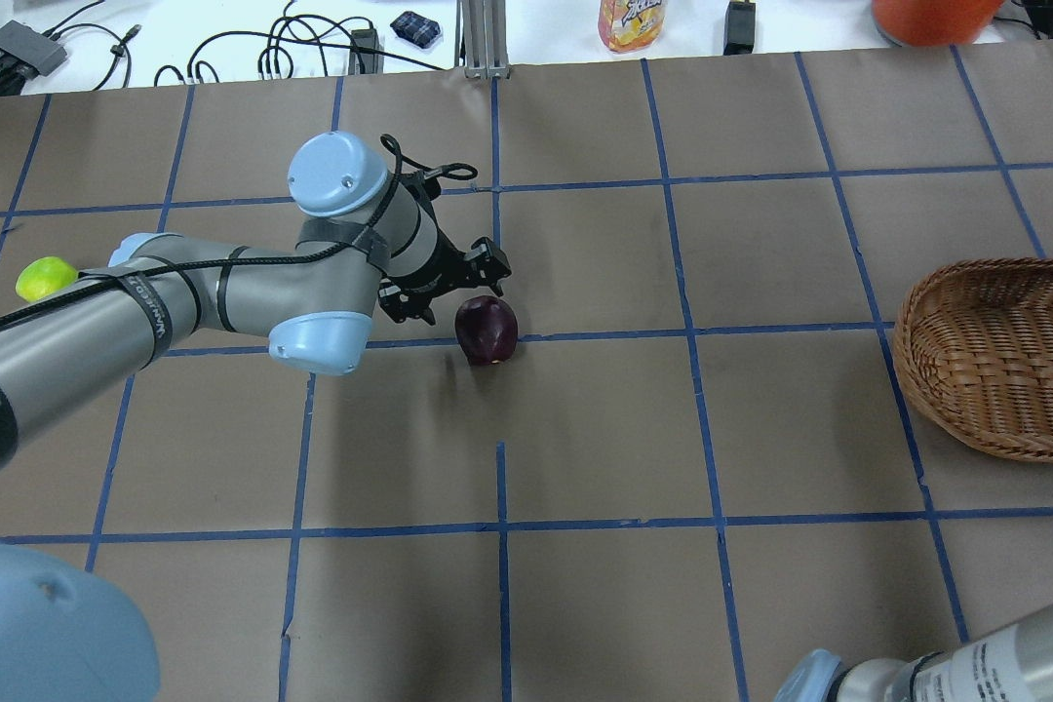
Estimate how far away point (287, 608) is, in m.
0.76
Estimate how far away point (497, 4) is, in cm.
94.3
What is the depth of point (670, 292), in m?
0.90
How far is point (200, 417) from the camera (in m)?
0.86
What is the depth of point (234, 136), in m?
1.05
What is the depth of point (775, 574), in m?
0.75
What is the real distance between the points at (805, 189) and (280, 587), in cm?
85.8
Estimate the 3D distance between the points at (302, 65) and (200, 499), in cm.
78.5
